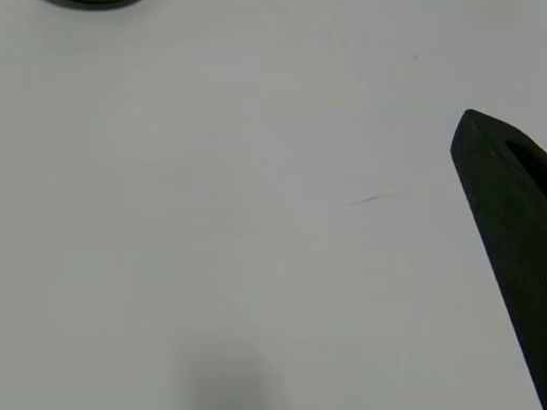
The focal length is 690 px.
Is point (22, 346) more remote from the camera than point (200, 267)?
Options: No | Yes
No
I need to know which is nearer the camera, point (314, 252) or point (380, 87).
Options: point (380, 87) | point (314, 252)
point (314, 252)
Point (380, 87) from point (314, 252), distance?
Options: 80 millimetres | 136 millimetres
136 millimetres
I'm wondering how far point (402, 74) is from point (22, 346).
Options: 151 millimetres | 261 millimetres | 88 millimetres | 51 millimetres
261 millimetres
